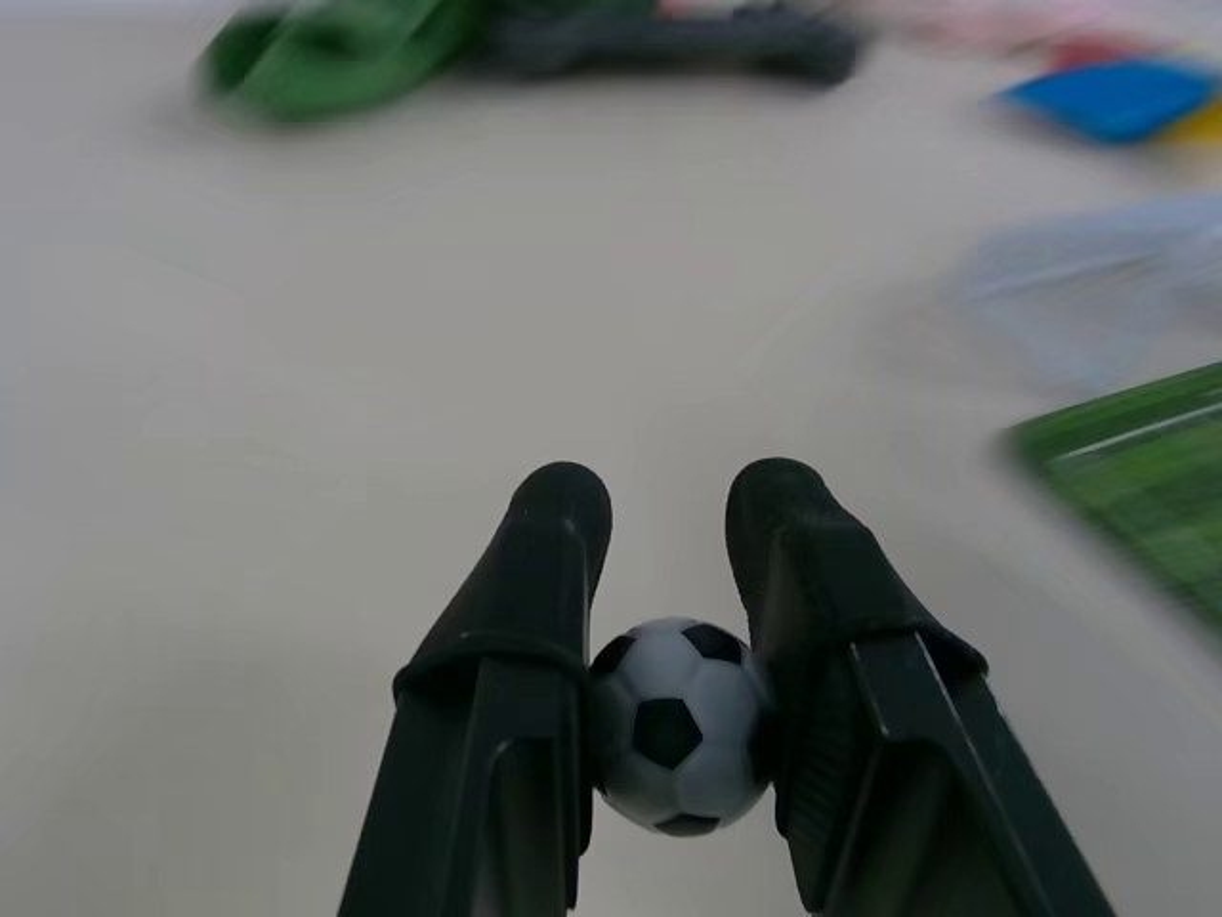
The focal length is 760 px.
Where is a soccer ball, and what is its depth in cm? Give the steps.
Pixel: (676, 723)
Endpoints: (682, 619), (682, 835)
Size in pixels = 835 - 619 = 216 px
Actual size ≈ 2.0 cm
Depth = focal length · actual size / size in pixels = 760 · 2.0 / 216 = 7.0 cm
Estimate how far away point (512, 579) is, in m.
0.069
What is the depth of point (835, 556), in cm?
7.1
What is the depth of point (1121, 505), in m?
0.182
